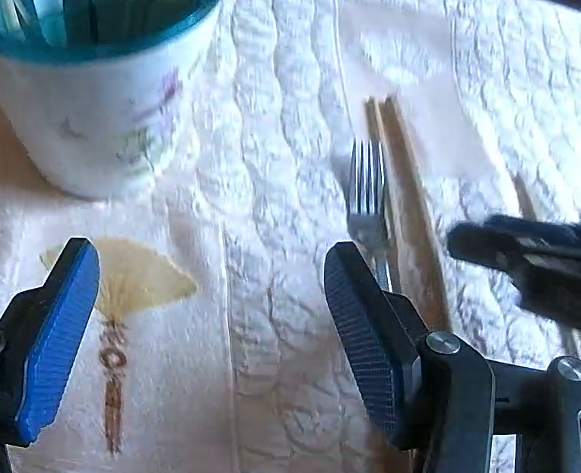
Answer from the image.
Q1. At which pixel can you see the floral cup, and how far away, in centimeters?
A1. 103,106, 15.8 centimeters

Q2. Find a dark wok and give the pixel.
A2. I can't find the dark wok in this picture.

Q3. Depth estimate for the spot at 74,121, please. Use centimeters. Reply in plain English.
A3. The camera is 16.4 centimeters from the spot at 74,121.

